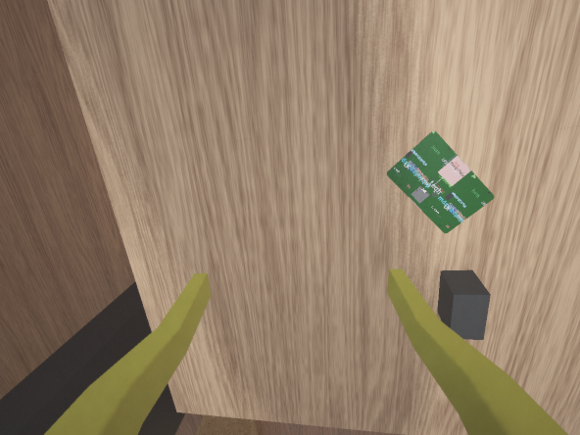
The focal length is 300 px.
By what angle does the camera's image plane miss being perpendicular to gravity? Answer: Roughly 24°
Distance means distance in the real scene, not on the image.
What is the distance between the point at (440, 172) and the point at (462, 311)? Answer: Roughly 12.8 centimeters
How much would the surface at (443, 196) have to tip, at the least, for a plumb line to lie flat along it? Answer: Roughly 90°
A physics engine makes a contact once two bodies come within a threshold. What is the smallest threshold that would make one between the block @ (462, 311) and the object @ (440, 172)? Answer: Roughly 4.2 centimeters
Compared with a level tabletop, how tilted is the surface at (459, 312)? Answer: Roughly 0°
